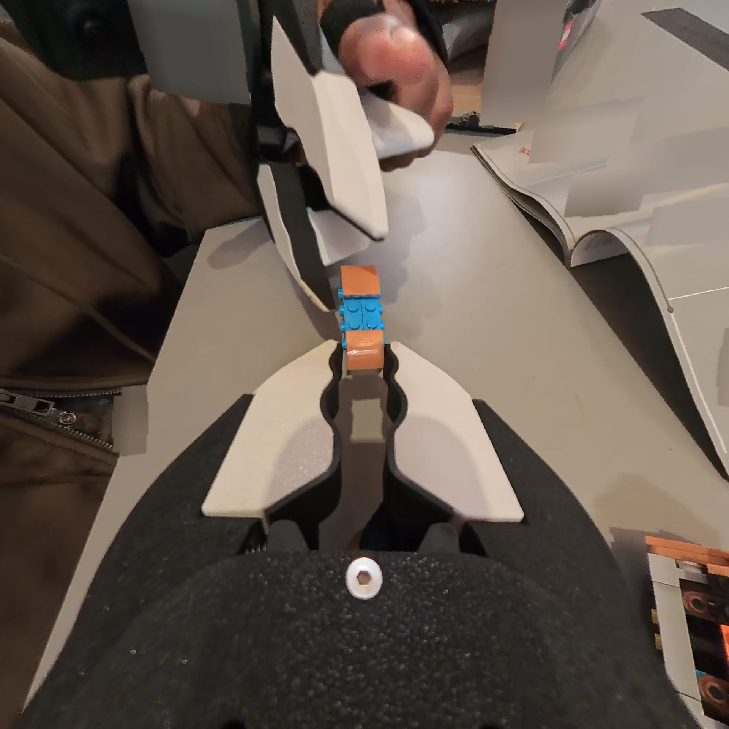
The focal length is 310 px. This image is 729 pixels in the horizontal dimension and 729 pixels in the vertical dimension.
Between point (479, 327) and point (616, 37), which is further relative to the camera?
point (616, 37)

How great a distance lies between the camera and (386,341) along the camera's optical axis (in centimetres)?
22.0

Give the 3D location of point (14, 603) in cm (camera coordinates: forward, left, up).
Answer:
(17.5, 20.0, -13.6)

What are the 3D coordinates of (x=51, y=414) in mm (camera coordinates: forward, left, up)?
(216, 221, -35)

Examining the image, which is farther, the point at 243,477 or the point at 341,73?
the point at 341,73

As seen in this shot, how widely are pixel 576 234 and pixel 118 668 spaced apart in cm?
29.8

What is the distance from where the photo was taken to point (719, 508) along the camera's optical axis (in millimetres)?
147

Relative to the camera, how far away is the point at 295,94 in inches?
4.61

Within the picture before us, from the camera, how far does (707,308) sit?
165 millimetres

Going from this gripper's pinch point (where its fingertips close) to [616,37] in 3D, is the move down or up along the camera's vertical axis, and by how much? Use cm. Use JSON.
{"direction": "up", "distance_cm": 42.7}

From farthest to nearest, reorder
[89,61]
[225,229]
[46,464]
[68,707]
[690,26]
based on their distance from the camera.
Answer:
[690,26] > [225,229] > [46,464] > [89,61] > [68,707]

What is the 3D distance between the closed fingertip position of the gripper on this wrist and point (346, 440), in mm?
71

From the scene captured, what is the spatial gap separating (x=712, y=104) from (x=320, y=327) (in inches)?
17.74

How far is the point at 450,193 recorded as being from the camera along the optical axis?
0.293 m

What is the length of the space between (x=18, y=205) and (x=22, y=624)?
0.882 ft

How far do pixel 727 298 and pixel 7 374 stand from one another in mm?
428

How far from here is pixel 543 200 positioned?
243 millimetres

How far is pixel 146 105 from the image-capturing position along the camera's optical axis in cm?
27.5

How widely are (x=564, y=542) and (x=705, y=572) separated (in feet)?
0.372

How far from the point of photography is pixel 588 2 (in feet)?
1.147

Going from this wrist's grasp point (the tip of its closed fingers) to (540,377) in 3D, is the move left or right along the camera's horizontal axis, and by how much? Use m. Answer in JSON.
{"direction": "right", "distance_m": 0.110}

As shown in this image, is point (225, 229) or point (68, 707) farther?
point (225, 229)

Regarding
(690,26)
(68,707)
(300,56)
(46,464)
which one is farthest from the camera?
(690,26)

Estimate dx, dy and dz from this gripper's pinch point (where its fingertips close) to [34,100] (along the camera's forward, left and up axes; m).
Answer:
(0.089, 0.251, 0.193)

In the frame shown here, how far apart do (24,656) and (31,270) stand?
237 mm

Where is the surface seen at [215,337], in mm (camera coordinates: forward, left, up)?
(243, 119, 22)

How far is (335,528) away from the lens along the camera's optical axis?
0.165 metres
